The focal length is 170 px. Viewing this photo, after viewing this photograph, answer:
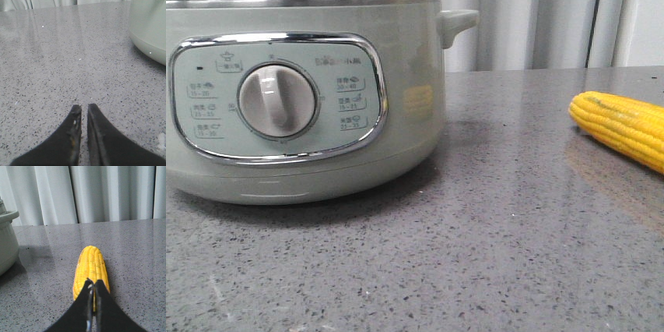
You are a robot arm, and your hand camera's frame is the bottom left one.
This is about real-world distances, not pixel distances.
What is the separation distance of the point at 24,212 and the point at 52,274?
0.499m

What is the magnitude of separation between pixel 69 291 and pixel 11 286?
0.114 m

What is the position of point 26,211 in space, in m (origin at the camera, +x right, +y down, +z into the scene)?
(-0.244, -0.163, 0.748)

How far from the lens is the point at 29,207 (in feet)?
2.433

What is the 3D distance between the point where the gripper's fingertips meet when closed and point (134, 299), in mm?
149

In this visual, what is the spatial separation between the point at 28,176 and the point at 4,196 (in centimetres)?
13.5

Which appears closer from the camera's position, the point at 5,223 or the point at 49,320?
the point at 49,320

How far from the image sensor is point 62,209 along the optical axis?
2.284ft

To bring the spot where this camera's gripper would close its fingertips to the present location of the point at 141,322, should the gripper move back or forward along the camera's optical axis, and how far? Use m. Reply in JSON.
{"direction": "forward", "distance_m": 0.089}

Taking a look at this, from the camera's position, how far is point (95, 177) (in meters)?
0.651

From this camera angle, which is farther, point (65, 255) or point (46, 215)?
point (46, 215)

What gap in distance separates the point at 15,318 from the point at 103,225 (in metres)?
0.456

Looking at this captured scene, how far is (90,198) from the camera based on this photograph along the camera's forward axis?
664mm

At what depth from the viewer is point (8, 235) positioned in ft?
1.143

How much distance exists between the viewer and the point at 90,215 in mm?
690

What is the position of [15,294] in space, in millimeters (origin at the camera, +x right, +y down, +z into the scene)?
(-114, 77, 299)

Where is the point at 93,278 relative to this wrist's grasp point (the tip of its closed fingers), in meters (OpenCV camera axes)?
(0.006, 0.009, 0.103)

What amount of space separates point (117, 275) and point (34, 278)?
6.23 inches

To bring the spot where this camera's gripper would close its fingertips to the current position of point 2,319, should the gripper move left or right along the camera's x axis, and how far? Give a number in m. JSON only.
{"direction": "left", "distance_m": 0.119}

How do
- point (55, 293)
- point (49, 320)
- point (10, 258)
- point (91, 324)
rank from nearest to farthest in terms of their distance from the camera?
point (91, 324) < point (49, 320) < point (55, 293) < point (10, 258)

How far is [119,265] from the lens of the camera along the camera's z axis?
338 mm

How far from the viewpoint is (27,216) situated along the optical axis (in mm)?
757

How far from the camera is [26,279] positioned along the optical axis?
33.7cm

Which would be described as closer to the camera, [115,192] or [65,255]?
[65,255]

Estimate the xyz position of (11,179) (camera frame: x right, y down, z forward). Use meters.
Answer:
(-0.280, -0.276, 0.689)

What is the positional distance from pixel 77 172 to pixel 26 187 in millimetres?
226

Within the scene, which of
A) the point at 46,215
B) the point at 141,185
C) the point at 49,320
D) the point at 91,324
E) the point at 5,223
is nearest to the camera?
the point at 91,324
